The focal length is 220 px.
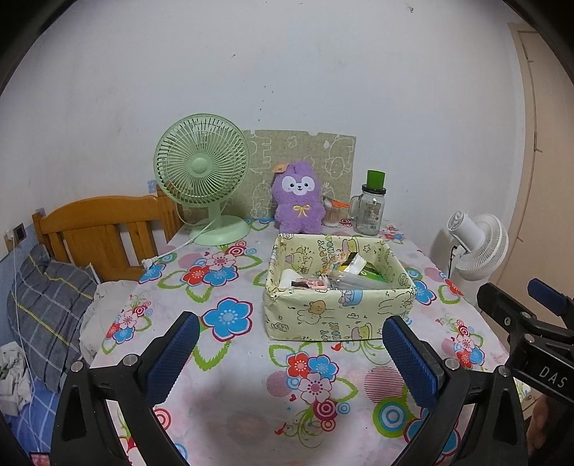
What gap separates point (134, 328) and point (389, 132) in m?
0.840

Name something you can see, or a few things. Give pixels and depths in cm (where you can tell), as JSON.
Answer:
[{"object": "green lid", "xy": [375, 180], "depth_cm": 54.8}, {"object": "pale yellow cartoon-print box", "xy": [337, 315], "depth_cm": 25.7}, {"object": "purple plush toy", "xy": [297, 201], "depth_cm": 57.1}, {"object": "bed", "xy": [47, 297]}, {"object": "green desk fan", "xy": [202, 179], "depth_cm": 41.7}]

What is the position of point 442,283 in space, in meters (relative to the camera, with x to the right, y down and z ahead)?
(0.348, 0.075, 0.410)

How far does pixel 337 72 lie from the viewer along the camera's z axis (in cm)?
49.3

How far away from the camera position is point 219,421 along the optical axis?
182 mm

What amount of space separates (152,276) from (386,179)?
2.440 ft

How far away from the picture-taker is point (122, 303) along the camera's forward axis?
43.5 cm

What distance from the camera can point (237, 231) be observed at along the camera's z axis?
56.8 cm

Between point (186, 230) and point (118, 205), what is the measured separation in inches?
11.87

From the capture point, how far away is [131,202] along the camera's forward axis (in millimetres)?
591

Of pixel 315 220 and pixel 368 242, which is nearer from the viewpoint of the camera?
pixel 368 242

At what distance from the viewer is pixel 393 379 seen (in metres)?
0.232

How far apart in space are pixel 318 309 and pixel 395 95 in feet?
2.348

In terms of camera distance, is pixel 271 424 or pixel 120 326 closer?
pixel 271 424

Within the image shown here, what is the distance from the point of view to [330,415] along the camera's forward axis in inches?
7.74

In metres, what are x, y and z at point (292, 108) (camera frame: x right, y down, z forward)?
(0.010, -0.417, 0.550)

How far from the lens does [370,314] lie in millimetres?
259

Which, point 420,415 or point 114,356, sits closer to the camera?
point 420,415
